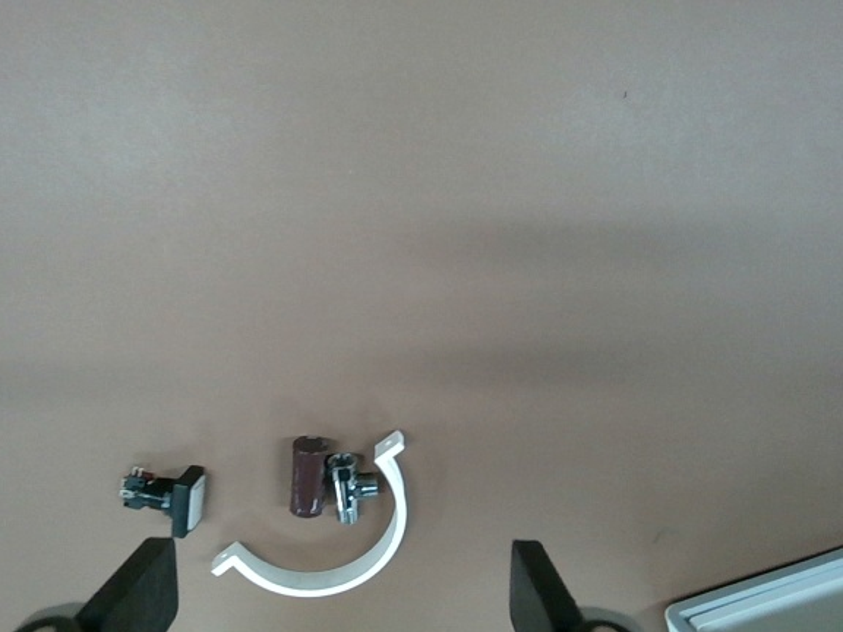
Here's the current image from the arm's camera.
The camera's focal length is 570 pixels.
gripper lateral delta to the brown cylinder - 0.047 m left.
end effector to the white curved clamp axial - 0.318 m.
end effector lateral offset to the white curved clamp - 0.062 m left.
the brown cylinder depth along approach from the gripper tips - 0.284 m.
